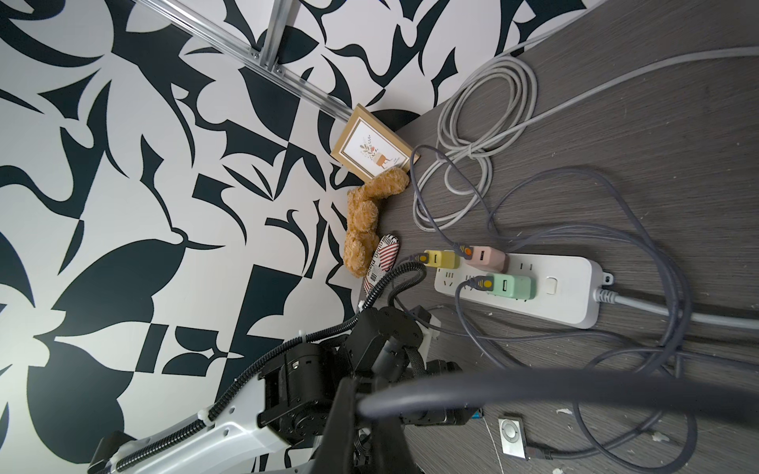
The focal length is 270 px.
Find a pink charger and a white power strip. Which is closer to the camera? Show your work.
Pink charger: pixel (488, 259), depth ~ 35.3 cm
White power strip: pixel (567, 277), depth ~ 31.0 cm
Depths: 31.0 < 35.3
Closer to the camera: white power strip
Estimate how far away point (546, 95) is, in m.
0.42
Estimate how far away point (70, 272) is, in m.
0.51
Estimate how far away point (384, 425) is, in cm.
7.0
